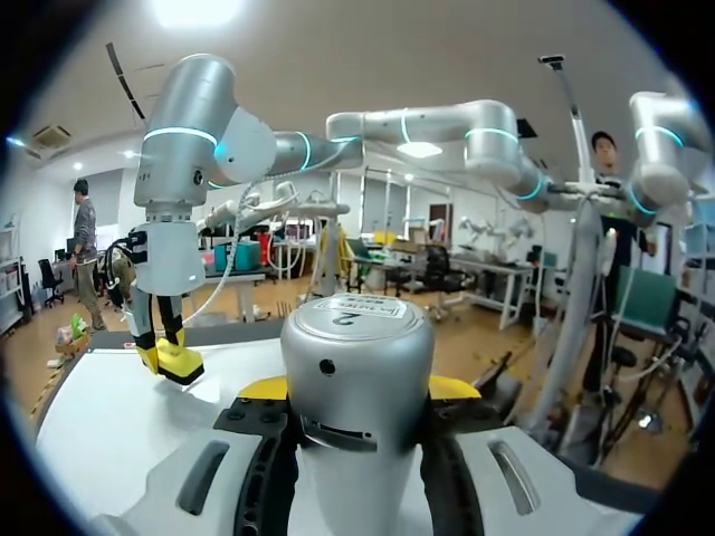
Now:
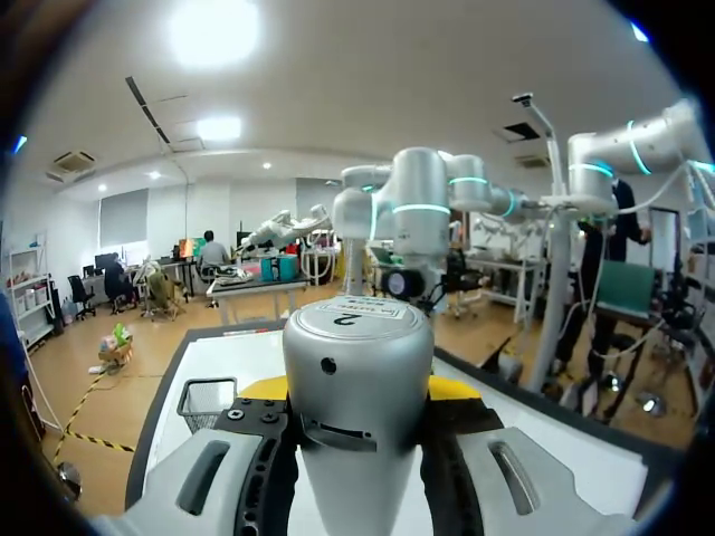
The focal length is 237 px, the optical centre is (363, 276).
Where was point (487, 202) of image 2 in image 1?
[517, 169]
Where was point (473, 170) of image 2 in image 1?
[501, 121]
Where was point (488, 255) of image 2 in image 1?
[474, 255]
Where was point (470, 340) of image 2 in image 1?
[454, 345]
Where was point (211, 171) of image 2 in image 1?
hidden
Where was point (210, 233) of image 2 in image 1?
hidden
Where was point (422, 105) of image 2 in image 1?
[415, 89]
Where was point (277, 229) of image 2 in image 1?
[236, 210]
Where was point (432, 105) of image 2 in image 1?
[426, 90]
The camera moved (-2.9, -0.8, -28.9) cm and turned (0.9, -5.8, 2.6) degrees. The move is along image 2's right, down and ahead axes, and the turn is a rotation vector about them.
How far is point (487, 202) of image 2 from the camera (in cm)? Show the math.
Match in image 1: (517, 169)
Lens distortion: too large to triangulate
Estimated depth ≈ 65.5 cm
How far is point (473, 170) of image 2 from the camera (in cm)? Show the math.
Match in image 1: (501, 121)
Lens distortion: too large to triangulate
Estimated depth ≈ 61.4 cm
